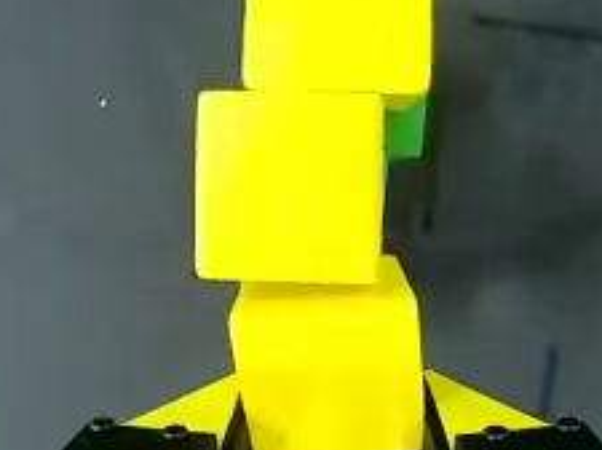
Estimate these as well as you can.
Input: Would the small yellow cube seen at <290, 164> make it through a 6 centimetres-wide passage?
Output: Yep.
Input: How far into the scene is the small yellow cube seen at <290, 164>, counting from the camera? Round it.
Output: Roughly 9 centimetres from the viewpoint.
